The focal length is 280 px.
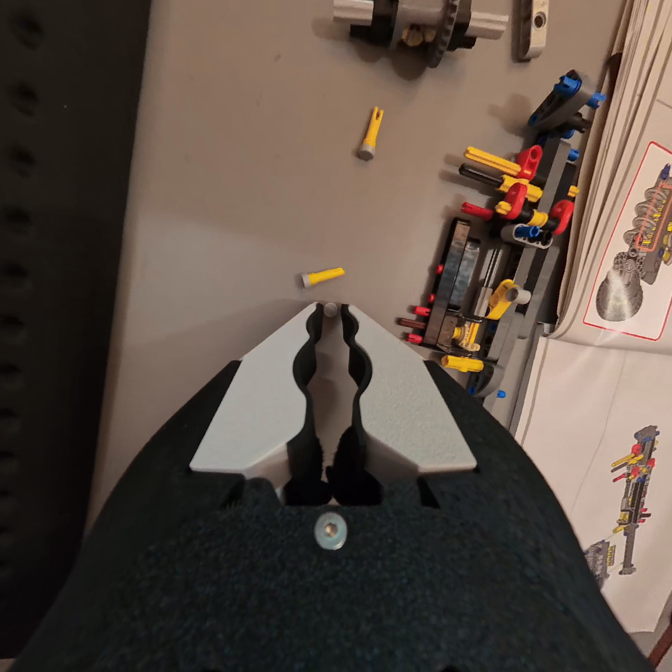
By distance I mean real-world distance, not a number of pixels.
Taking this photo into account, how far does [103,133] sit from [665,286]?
293mm

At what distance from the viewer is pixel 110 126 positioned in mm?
112

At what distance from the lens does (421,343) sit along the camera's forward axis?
0.525 ft

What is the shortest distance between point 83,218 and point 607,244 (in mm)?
257

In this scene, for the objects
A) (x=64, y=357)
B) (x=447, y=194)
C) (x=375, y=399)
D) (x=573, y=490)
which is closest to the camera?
(x=375, y=399)

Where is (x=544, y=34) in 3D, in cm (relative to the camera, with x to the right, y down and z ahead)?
(9.7, -14.0, 13.1)

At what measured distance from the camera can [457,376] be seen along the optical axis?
0.176m

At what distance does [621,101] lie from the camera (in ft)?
0.466

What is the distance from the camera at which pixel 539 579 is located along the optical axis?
4.4 cm

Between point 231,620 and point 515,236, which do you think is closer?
point 231,620

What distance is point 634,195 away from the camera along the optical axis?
0.503ft

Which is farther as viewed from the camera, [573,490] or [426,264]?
[573,490]

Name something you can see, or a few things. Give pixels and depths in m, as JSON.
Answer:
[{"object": "gear assembly", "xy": [418, 29], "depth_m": 0.122}, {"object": "grey table", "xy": [236, 182], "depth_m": 0.135}, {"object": "open instruction booklet", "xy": [636, 254], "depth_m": 0.161}, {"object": "loose yellow pin", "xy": [322, 278], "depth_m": 0.144}]

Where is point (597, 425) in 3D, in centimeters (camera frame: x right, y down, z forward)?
(17.9, 6.1, 19.3)

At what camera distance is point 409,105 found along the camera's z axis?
137mm

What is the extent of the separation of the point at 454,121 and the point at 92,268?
0.183 metres

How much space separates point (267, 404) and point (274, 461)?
1.7 cm

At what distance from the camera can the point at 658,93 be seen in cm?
14.4
